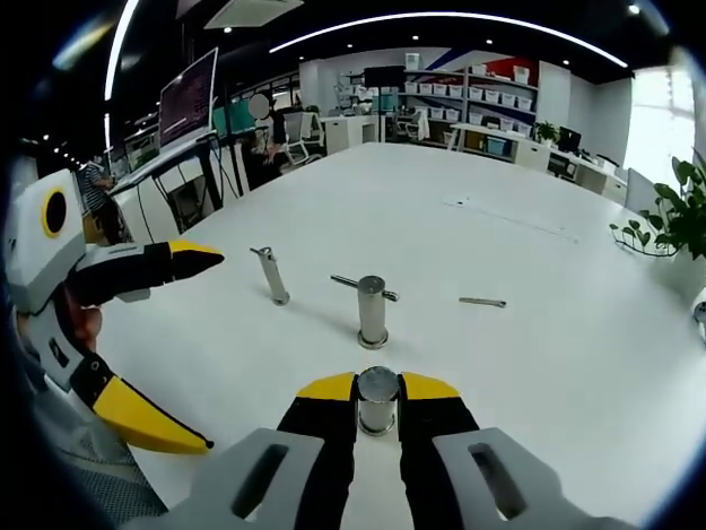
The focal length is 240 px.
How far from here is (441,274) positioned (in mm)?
259

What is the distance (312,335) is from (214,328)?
0.361 feet

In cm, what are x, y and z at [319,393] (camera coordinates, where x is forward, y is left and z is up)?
(8.3, 1.4, -5.0)

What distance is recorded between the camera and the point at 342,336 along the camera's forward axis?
0.204 metres

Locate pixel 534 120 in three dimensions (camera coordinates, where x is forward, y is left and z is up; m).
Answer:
(2.970, -3.465, 2.849)

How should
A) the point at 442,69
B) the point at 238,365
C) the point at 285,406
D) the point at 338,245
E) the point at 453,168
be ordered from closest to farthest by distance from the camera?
the point at 285,406 → the point at 238,365 → the point at 338,245 → the point at 453,168 → the point at 442,69

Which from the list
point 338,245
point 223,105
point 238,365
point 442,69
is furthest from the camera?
point 442,69

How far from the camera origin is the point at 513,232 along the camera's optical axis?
1.068 ft

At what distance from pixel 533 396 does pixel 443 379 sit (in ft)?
0.275

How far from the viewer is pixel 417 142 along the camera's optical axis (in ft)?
13.862

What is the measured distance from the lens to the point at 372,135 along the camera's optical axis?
3.519m

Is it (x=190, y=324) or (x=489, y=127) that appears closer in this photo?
(x=190, y=324)

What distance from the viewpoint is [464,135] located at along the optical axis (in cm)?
381.3

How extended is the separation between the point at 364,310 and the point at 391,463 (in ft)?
0.368

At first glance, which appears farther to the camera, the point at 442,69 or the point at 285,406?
the point at 442,69

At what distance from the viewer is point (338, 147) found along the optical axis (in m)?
3.221

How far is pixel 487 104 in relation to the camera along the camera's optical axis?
3381mm

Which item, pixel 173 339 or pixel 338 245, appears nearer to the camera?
pixel 173 339

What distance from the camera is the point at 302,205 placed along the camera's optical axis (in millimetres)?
440

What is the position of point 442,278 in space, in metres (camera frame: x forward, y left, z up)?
(0.253, -0.099, -0.015)

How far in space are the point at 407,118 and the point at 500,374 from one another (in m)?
5.245

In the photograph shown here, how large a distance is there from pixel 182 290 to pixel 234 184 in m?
1.840

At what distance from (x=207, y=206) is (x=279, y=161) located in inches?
32.40
